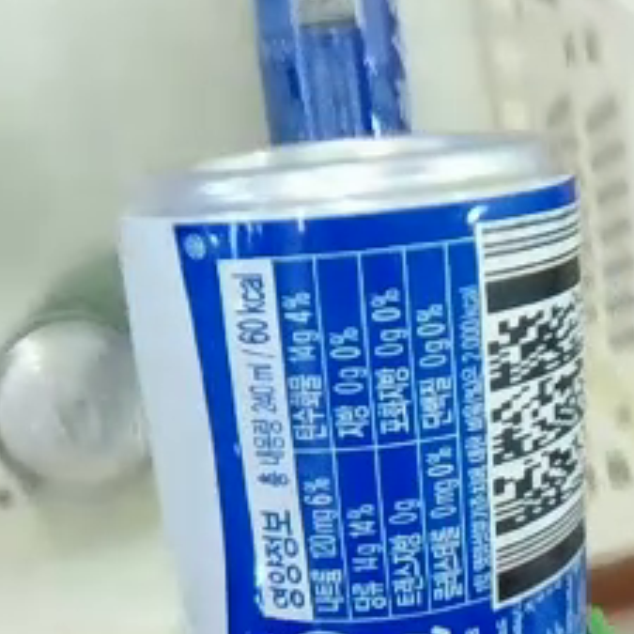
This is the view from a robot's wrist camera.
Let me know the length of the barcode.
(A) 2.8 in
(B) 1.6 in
B

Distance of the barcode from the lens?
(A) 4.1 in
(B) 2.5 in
A

